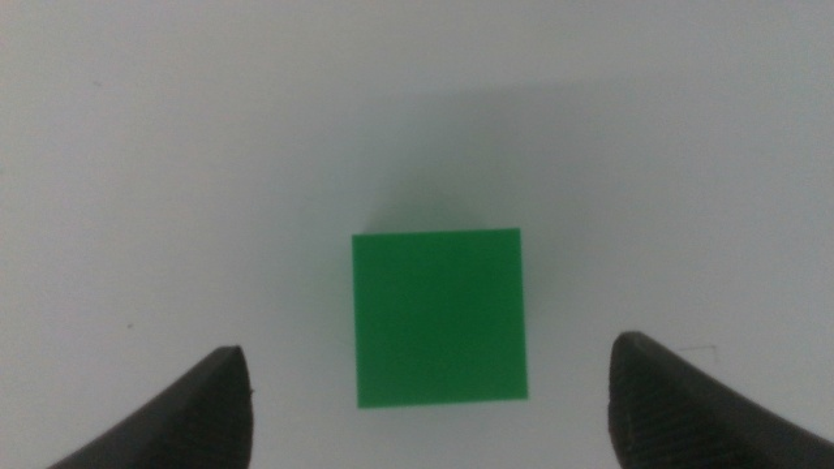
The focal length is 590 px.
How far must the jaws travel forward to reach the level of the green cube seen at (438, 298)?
about 2.0in
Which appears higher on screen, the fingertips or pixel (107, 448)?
the fingertips
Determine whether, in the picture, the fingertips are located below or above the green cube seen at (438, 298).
below
